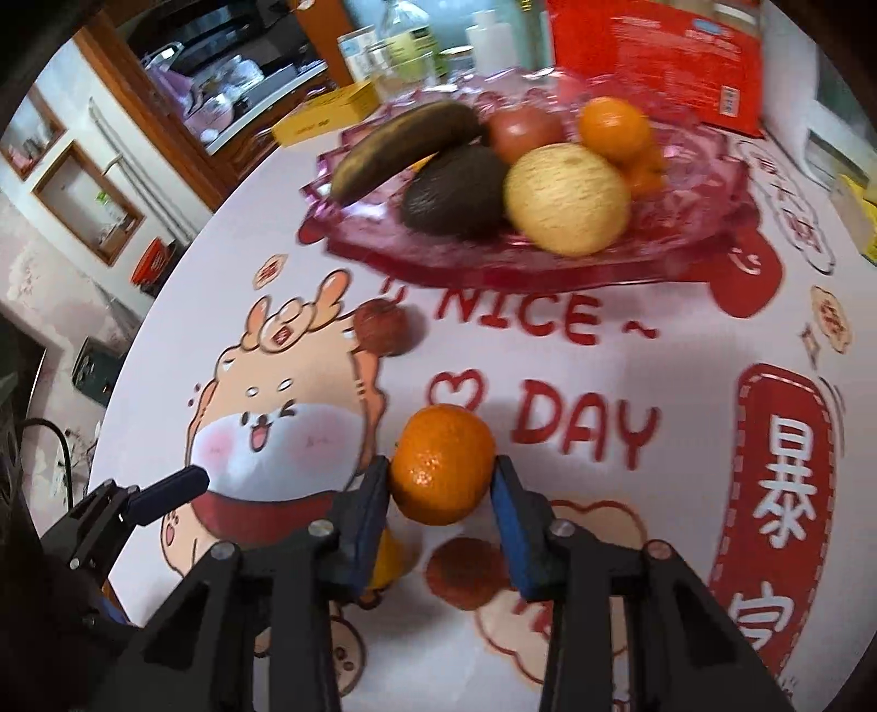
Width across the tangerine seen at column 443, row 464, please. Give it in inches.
Around 1.3 inches
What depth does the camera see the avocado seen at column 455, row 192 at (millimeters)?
Around 161 millimeters
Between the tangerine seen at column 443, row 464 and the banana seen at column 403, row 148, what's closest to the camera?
The tangerine
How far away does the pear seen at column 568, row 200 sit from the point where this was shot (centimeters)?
Around 12.7 centimeters
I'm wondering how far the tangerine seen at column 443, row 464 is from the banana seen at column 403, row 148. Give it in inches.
Around 6.0 inches
